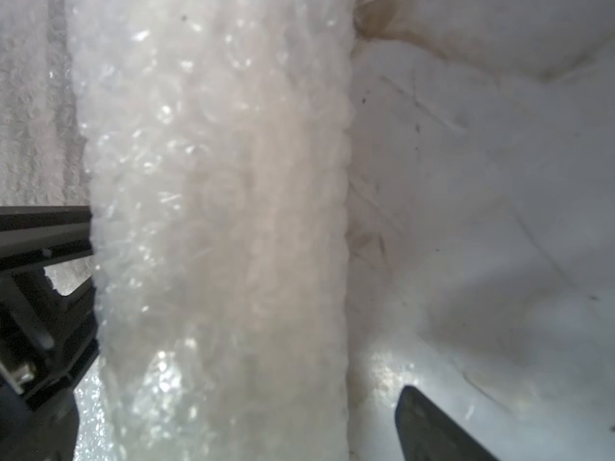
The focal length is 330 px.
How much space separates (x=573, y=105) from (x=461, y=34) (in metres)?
0.035

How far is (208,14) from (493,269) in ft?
0.352

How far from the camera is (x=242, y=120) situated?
7.8 cm

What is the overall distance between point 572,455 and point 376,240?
80 mm

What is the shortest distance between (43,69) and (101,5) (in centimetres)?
14.3

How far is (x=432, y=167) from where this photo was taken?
11.6cm

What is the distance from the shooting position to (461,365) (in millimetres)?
124

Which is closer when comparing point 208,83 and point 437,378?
point 208,83

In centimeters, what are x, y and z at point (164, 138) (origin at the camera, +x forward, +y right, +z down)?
(7.3, -3.5, -2.1)

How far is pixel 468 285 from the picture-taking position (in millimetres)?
119

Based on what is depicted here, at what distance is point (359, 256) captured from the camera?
127mm

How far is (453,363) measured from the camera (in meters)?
0.124

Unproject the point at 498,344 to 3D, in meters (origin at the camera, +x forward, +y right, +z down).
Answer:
(0.120, 0.058, 0.033)

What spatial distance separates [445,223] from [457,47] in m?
0.050

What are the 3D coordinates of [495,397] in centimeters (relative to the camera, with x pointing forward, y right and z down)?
(12.2, 5.8, 5.0)

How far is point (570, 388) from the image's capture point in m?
0.116

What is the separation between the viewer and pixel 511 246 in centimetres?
11.5

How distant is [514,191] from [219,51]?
0.307 feet

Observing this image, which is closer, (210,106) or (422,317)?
(210,106)

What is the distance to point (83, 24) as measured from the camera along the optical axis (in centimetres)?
6.9
